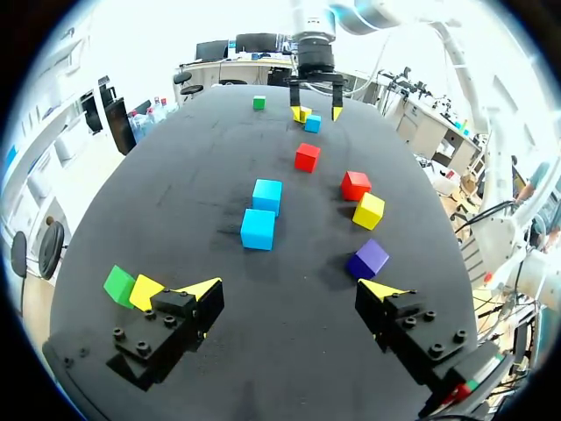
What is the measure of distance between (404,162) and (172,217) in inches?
18.24

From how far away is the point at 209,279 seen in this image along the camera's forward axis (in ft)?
0.537

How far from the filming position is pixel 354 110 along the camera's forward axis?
52.4 cm

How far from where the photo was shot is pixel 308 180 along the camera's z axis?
0.270 m

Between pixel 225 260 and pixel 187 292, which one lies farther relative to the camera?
pixel 225 260

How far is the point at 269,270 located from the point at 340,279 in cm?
7.5

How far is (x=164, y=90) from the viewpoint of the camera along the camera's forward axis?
66.79 inches

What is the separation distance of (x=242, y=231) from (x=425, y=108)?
2209 millimetres

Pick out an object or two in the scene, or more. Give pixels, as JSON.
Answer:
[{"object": "green cube", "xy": [119, 285]}]

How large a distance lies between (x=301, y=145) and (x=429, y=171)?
1.936 m

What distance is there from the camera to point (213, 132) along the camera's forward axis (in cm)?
33.5

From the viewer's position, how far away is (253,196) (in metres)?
0.198

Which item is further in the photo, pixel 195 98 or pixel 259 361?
pixel 195 98

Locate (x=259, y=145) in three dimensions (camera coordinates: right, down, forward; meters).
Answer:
(-0.053, -0.125, 0.315)

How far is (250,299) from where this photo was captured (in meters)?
0.158

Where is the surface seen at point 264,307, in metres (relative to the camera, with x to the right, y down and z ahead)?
(-0.023, 0.086, 0.155)

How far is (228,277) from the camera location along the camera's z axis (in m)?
0.168

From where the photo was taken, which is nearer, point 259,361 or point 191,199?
point 259,361
